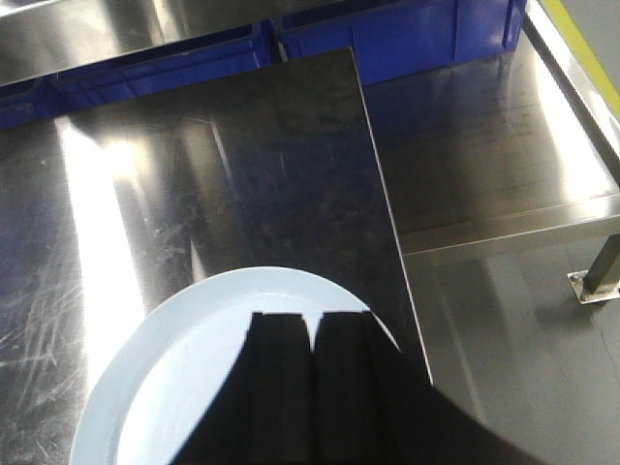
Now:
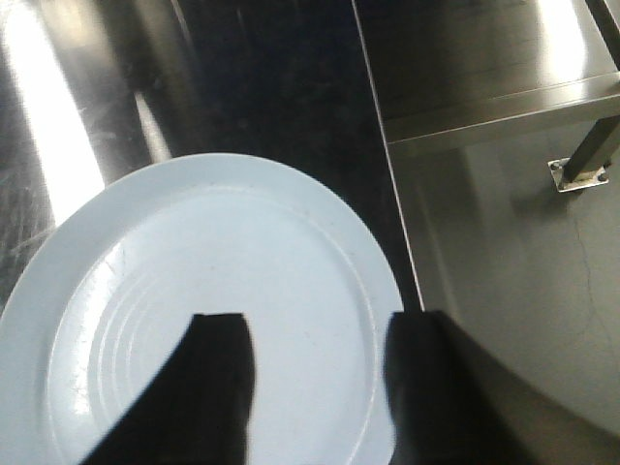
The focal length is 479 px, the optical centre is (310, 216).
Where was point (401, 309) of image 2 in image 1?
hidden
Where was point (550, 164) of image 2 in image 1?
[570, 276]
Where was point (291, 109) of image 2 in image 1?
[325, 232]
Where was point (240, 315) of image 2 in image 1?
on the gripper
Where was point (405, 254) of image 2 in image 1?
[420, 355]
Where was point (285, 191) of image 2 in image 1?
[320, 298]
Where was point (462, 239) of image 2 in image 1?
[488, 349]
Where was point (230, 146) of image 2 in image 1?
[276, 260]
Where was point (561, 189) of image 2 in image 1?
[583, 300]
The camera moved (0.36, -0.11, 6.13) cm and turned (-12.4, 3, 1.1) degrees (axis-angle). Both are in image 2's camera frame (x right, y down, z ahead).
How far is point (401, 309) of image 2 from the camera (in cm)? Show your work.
Same point in image 1: hidden, so can't triangulate
Depth by eye ~ 21.2 cm
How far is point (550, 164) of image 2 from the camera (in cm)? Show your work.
Same point in image 1: (570, 276)
Lens distortion: small
With the camera's turn undone = (570, 276) rotated by (12.4, -3, -1.1) degrees = (538, 167)
Disparity in x = 538 - 550 = -12 px
Pixels from centre = 538 - 310 = 228 px
Depth = (focal length * move right - pixels from centre * move ahead) / disparity = (479 * 0.36 - 228 * 6.13) / (-12) = (172.44 - 1397.64) / (-12) = -1225.2 / (-12) = 102.1 cm
